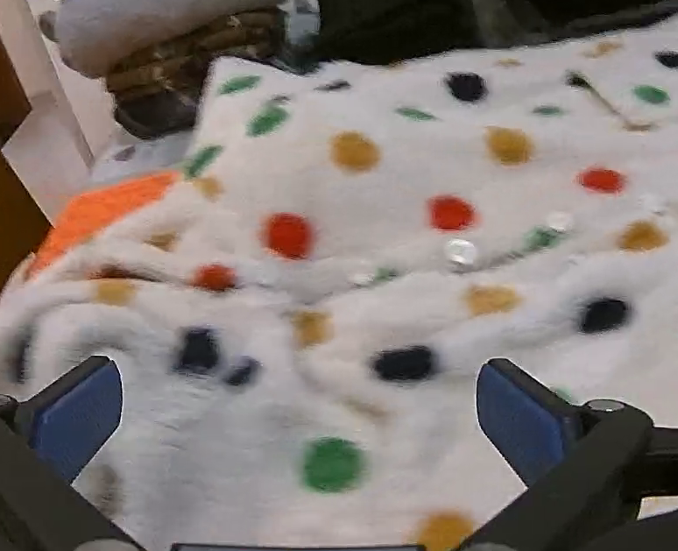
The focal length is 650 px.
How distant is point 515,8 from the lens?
2.355ft

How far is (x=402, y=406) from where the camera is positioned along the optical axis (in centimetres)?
35.1

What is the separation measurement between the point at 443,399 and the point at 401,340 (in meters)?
0.051

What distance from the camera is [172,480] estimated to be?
0.301 metres

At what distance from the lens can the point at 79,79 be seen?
143.1cm

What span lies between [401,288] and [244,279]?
0.336 ft

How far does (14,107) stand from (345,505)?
3.888 meters

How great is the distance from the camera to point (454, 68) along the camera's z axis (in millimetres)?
599

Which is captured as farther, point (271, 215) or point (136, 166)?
point (136, 166)

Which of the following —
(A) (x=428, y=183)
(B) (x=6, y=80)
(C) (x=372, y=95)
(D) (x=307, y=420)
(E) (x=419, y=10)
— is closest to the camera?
(D) (x=307, y=420)

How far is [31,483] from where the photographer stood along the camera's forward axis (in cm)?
6.8

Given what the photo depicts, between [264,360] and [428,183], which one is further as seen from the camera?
[428,183]

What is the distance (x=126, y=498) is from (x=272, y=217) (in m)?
0.235

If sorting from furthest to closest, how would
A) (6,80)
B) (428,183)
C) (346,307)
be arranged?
(6,80) > (428,183) > (346,307)

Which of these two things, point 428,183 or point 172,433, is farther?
point 428,183

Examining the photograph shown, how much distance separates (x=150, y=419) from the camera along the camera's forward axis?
31.1cm

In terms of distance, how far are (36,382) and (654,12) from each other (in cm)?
73.5

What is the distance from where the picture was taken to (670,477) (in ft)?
0.271

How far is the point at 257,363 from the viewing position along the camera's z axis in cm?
36.9

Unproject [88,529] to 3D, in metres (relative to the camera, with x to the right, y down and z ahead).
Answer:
(-0.026, 0.027, 0.061)

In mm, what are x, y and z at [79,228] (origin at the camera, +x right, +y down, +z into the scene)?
(-263, -45, 624)

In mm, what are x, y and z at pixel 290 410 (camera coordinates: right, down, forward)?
(-26, 75, 355)

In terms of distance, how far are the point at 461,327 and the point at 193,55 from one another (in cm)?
47.7
